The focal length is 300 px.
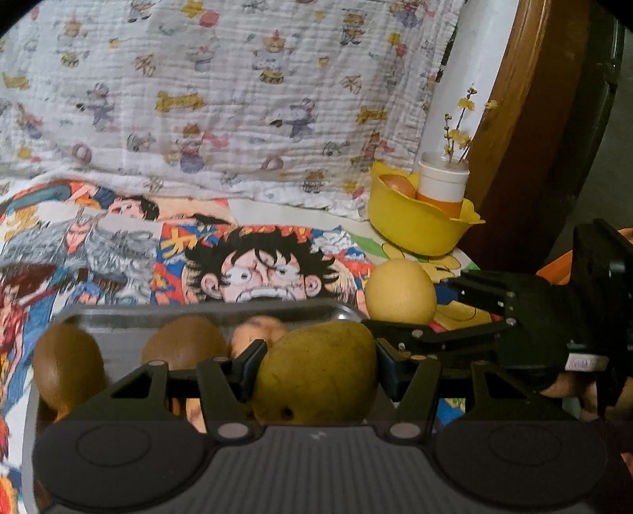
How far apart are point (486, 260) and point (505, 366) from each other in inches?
20.77

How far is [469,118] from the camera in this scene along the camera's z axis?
1.425 feet

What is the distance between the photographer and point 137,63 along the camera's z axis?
25.9 centimetres

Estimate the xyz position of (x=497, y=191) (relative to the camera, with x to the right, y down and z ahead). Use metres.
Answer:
(0.340, -0.158, 0.469)

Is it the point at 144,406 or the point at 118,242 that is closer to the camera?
the point at 144,406

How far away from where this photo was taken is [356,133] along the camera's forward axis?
453mm

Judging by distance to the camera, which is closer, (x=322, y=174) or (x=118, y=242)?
(x=118, y=242)

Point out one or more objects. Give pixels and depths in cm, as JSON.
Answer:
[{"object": "mango", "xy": [317, 372], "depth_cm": 10.3}, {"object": "tray", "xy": [222, 310], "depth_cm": 24.9}, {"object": "lemon", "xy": [400, 293], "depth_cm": 19.6}, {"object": "yellow bowl", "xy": [415, 229], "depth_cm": 42.6}]

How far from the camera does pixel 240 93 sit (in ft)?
1.150

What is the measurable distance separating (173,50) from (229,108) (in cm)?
12.7

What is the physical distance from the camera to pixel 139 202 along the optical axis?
0.361m

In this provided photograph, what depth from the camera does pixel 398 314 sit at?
193 millimetres

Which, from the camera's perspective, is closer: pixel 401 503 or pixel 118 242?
pixel 401 503

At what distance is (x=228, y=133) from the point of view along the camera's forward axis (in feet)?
1.260

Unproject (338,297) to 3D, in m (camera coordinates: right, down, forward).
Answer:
(0.022, 0.026, 0.331)

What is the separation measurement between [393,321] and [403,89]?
44.4cm

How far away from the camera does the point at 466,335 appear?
6.14 inches

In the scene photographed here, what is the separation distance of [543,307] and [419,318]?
94mm
